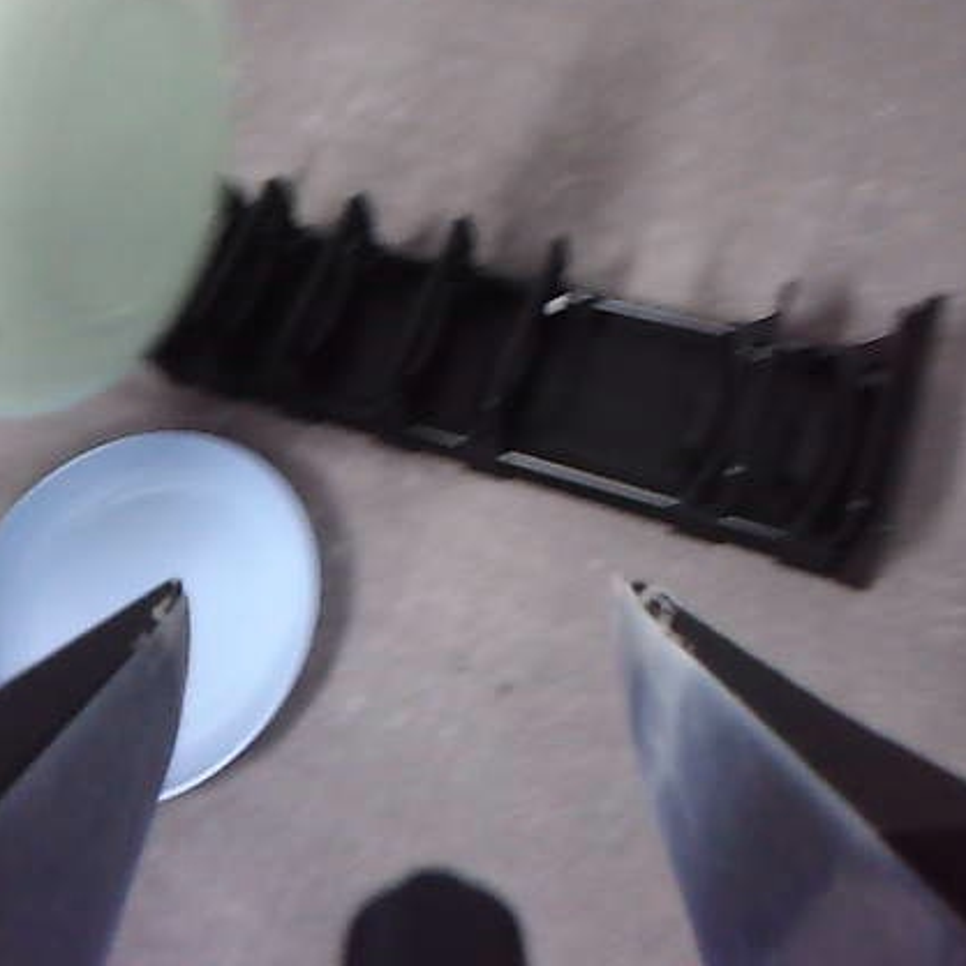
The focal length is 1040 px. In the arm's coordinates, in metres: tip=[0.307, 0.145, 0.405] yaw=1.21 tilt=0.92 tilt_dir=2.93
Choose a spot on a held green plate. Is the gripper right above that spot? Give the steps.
Held green plate: pixel (19, 123)
Spot straight below the gripper: (587, 931)
Gap right in the image ≈ -0.155 m
Gap up in the image ≈ 0.219 m
Image right, in the arm's axes = (cos(yaw), sin(yaw)) = (cos(1.21), sin(1.21)) = (0.353, 0.936)
Image up, in the arm's axes = (-sin(yaw), cos(yaw)) = (-0.936, 0.353)
Move = gap right · image right + gap up · image up = -0.155 · (0.353, 0.936) + 0.219 · (-0.936, 0.353) = (-0.260, -0.068) m
Target = tip + move = (0.307, 0.145) + (-0.260, -0.068) = (0.047, 0.077) m
Length of the move = √((-0.260)² + (-0.068)²) = 0.269 m
Lined up (within 0.02 m)? 0.269 ≥ 0.02, so no
